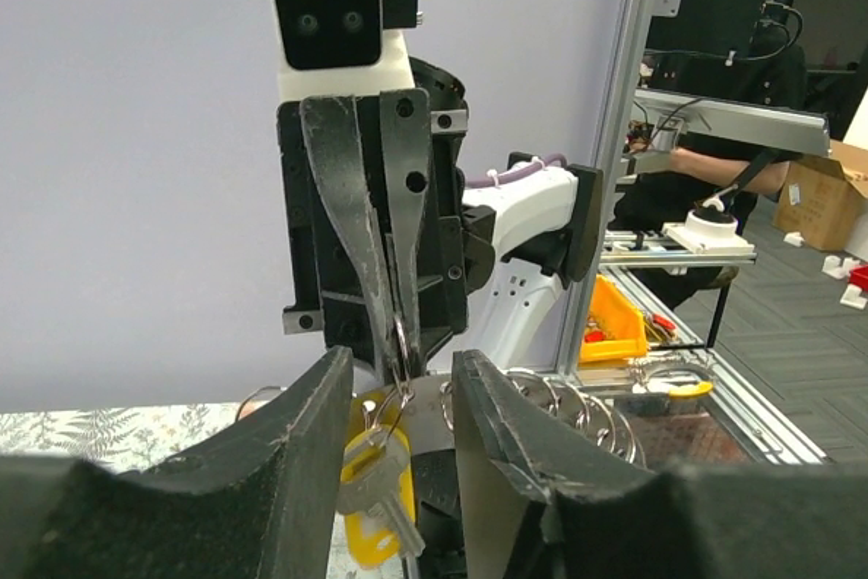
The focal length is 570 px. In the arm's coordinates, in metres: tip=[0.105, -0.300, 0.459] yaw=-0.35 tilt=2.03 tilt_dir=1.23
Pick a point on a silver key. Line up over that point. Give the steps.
Silver key: at (374, 465)
Spot straight below the gripper: (396, 406)
Error right in the image ≈ -0.005 m
Error up in the image ≈ -0.010 m
Image right, in the arm's axes = (cos(yaw), sin(yaw)) = (cos(-0.35), sin(-0.35)) = (0.939, -0.343)
Image up, in the arm's axes = (-sin(yaw), cos(yaw)) = (0.343, 0.939)
Move = error right · image right + error up · image up = -0.005 · (0.939, -0.343) + (-0.010) · (0.343, 0.939) = (-0.008, -0.008) m
Target = tip + move = (0.105, -0.300) + (-0.008, -0.008) = (0.097, -0.308) m
Distance to move = √((-0.008)² + (-0.008)²) = 0.011 m
Lined up before moving (within 0.02 m)? 0.011 < 0.02, so yes
